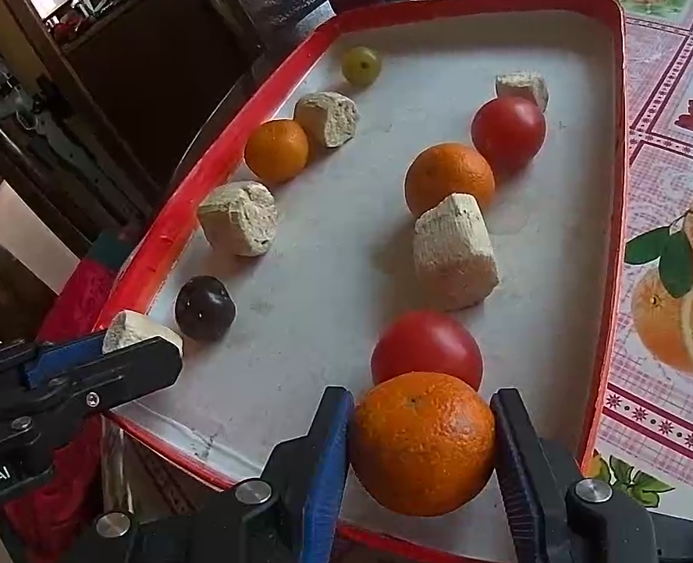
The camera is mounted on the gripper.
Query: At what distance from the camera does pixel column 167, row 552 appear?
Result: 7.0 cm
Query: How long would a straight line from pixel column 167, row 552 to pixel column 570, row 218 be?
Result: 17.0 cm
Query: From the camera's point of view, is pixel column 570, row 218 or pixel column 381, row 19 farther away?
Result: pixel column 381, row 19
Query: How far does the camera sit from pixel column 593, row 438?
Result: 9.6 cm
Query: Going by depth from the camera, is pixel column 581, row 20 the nearer one relative to pixel column 396, row 4?
Result: yes
Query: Looking at this photo, what's the depth of pixel column 126, row 315?
Result: 17.2 cm
